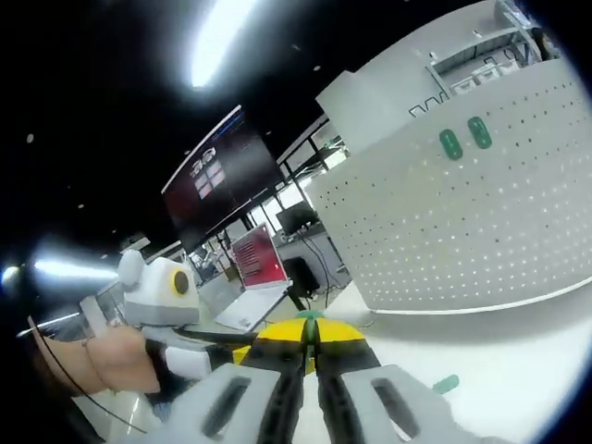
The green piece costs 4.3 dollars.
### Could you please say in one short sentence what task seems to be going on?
A gripper seems to be handling a small green object over a white surface.

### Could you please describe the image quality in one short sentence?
The image is somewhat blurry, with bright glare from the ceiling lights and dark areas around them.

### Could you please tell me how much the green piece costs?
It costs 4.3 dollars.

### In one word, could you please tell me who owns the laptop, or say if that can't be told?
Unknown

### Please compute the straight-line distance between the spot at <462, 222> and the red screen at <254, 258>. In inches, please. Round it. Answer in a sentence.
The spot at <462, 222> and the red screen at <254, 258> sit about 29 inches from each other.

